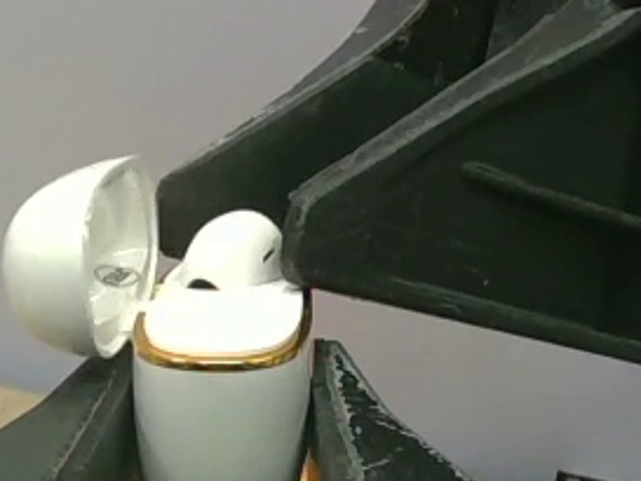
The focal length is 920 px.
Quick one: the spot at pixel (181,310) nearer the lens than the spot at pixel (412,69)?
Yes
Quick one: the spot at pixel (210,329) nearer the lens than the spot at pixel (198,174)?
Yes
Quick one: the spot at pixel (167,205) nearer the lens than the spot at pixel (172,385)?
No
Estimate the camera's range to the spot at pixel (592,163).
170 mm
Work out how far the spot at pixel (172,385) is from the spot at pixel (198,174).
59 mm
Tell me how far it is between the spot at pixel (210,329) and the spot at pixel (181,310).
6 mm
